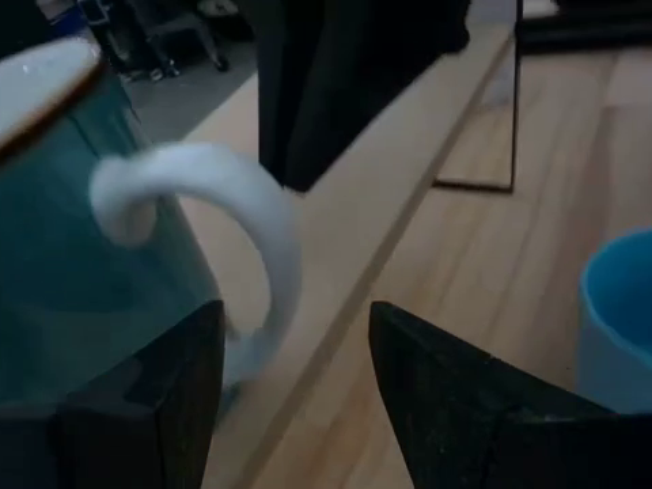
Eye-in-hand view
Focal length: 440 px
Given a maximum fingertip travel of 0.2m, is the blue mug located at (19, 266) out of reach of the gripper?
Options: Yes | No
No
Which way — right or left — should the gripper move to line up with the white handle located at (197, 170)?
Options: left | right
left
The gripper should steer clear of the white handle located at (197, 170). Does that mean moving down or up in the image?
Options: up | down
down
